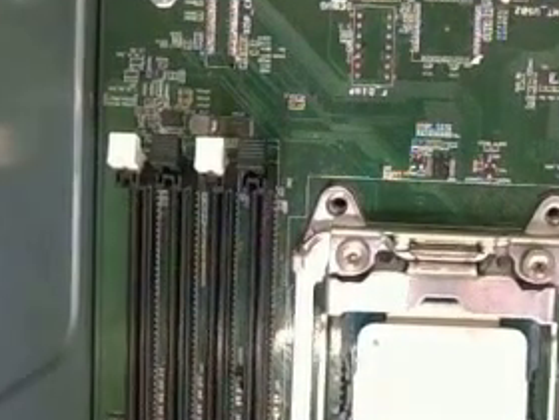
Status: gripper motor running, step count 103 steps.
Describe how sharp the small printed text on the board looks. The small printed text looks blurry and is mostly hard to read.
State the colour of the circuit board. The circuit board is green.
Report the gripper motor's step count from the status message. The gripper motor's step count is 103 steps.
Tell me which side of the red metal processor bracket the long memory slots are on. The metal processor bracket is silver, not red, and the long memory slots are to its left.
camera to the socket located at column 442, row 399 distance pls 197 mm
